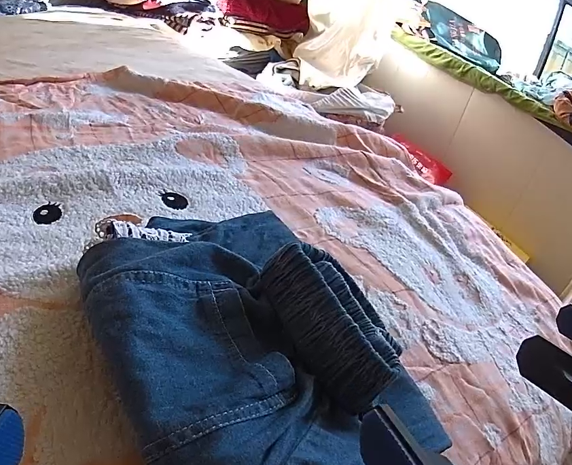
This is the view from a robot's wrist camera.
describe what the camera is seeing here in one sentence A folded pair of blue jeans lies on a fuzzy pink and white blanket with a cartoon animal face, with piles of clothes in the background and dark gripper parts at the bottom and right edges.
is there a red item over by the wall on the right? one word Yes
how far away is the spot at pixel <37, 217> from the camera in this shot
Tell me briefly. Relative to the camera, the spot at pixel <37, 217> sits at a depth of 0.30 m.
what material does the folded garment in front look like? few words blue denim
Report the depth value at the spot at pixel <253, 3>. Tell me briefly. The distance from the camera to the spot at pixel <253, 3> is 1.70 m.
